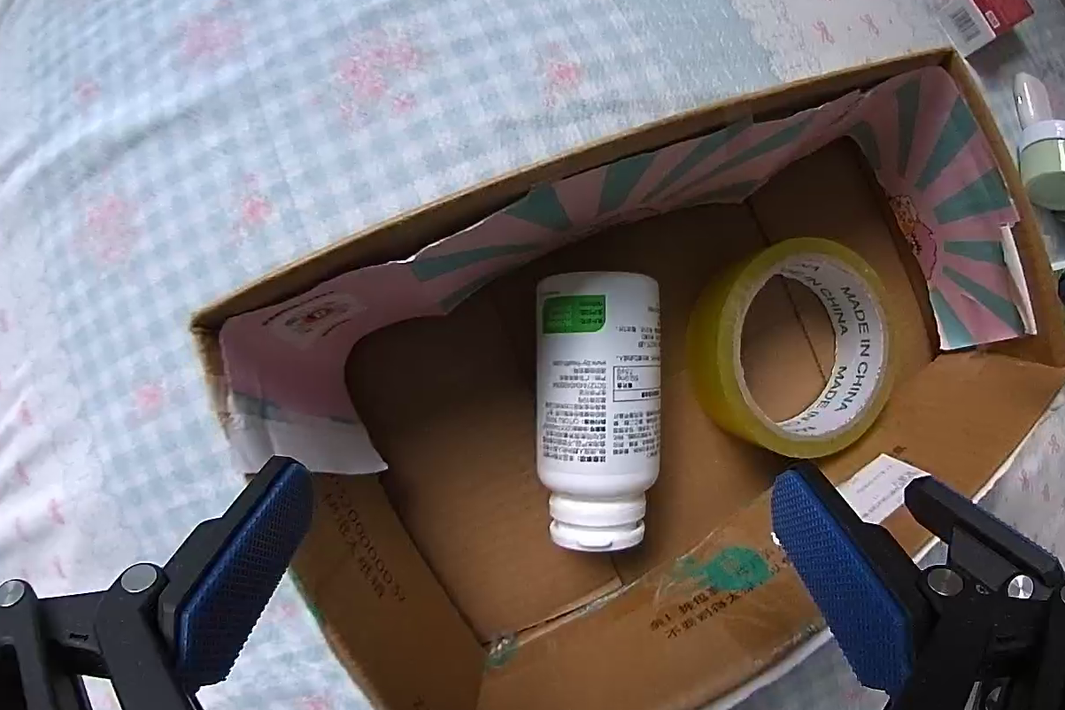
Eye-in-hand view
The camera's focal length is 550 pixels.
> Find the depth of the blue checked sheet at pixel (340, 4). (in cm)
Roughly 24.1 cm.
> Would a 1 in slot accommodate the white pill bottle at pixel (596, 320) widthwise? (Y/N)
N.
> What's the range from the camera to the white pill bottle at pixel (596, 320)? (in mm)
Its depth is about 194 mm.
